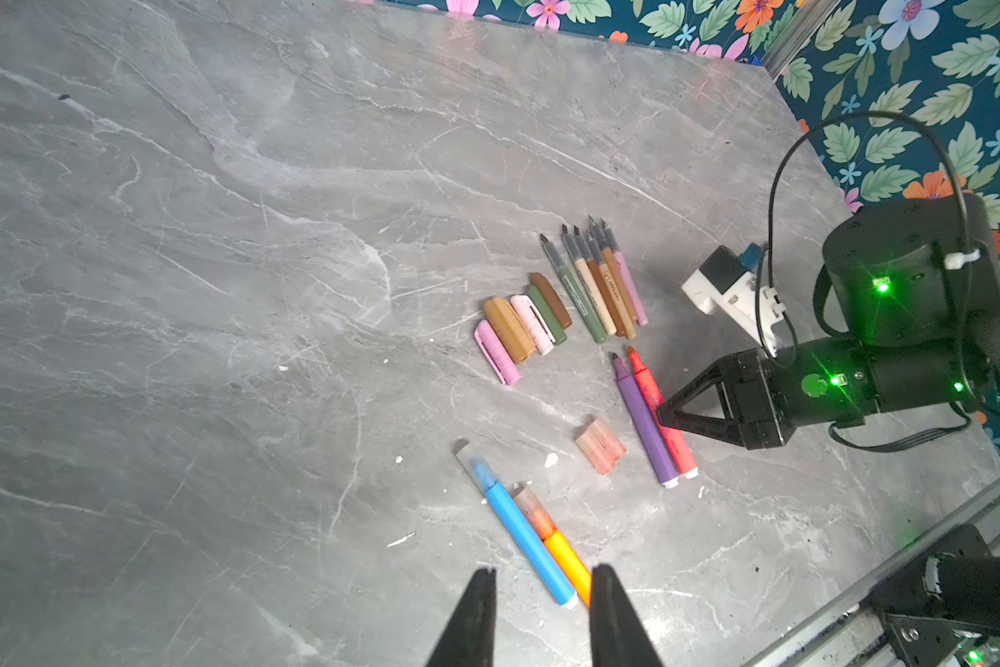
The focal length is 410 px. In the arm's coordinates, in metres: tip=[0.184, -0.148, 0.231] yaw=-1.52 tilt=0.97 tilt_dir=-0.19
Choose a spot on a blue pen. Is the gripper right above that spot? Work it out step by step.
Blue pen: pixel (474, 462)
Where the gripper would land: (435, 585)
Offset right in the image ≈ 0.019 m
Offset up in the image ≈ 0.078 m
Image right, in the arm's axes = (cos(yaw), sin(yaw)) = (cos(-1.52), sin(-1.52)) = (0.051, -0.999)
Image up, in the arm's axes = (-sin(yaw), cos(yaw)) = (0.999, 0.051)
Move = offset right * image right + offset up * image up = 0.019 * (0.051, -0.999) + 0.078 * (0.999, 0.051) = (0.079, -0.015) m
Target = tip + move = (0.184, -0.148) + (0.079, -0.015) = (0.263, -0.163) m
Length of the move = sqrt(0.079^2 + (-0.015)^2) = 0.080 m
Lined up (within 0.02 m)? 0.080 >= 0.02, so no
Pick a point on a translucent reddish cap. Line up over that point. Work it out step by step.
Translucent reddish cap: pixel (600, 446)
Where the gripper would land: (435, 585)
Offset right in the image ≈ 0.125 m
Offset up in the image ≈ 0.096 m
Image right, in the arm's axes = (cos(yaw), sin(yaw)) = (cos(-1.52), sin(-1.52)) = (0.051, -0.999)
Image up, in the arm's axes = (-sin(yaw), cos(yaw)) = (0.999, 0.051)
Move = offset right * image right + offset up * image up = 0.125 * (0.051, -0.999) + 0.096 * (0.999, 0.051) = (0.102, -0.120) m
Target = tip + move = (0.184, -0.148) + (0.102, -0.120) = (0.286, -0.268) m
Length of the move = sqrt(0.102^2 + (-0.120)^2) = 0.157 m
Lined up already (within 0.02 m)? 0.157 >= 0.02, so no
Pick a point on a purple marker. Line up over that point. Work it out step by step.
Purple marker: pixel (642, 416)
Where the gripper would land: (435, 585)
Offset right in the image ≈ 0.169 m
Offset up in the image ≈ 0.126 m
Image right, in the arm's axes = (cos(yaw), sin(yaw)) = (cos(-1.52), sin(-1.52)) = (0.051, -0.999)
Image up, in the arm's axes = (-sin(yaw), cos(yaw)) = (0.999, 0.051)
Move = offset right * image right + offset up * image up = 0.169 * (0.051, -0.999) + 0.126 * (0.999, 0.051) = (0.134, -0.162) m
Target = tip + move = (0.184, -0.148) + (0.134, -0.162) = (0.318, -0.310) m
Length of the move = sqrt(0.134^2 + (-0.162)^2) = 0.210 m
Lined up already (within 0.02 m)? 0.210 >= 0.02, so no
